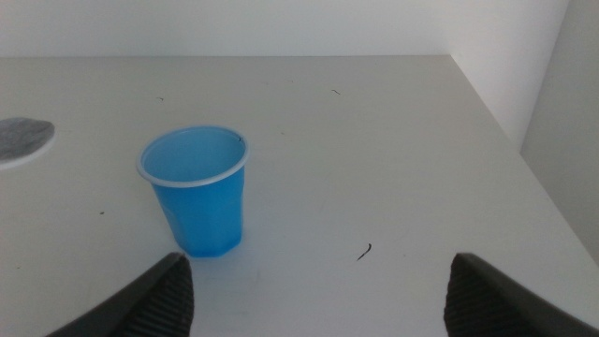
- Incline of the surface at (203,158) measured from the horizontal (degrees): 80
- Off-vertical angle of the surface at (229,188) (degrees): 9
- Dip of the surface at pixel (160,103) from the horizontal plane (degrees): 0
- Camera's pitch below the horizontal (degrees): 36
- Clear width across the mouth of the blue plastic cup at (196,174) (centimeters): 6.4
